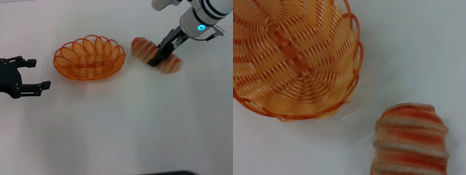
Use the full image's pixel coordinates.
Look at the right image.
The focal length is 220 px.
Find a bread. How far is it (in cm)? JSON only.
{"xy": [409, 140], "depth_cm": 17.0}
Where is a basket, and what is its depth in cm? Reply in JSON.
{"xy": [295, 58], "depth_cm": 22.8}
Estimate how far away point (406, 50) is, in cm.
24.4
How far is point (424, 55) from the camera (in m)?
0.240
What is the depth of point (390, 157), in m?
0.169
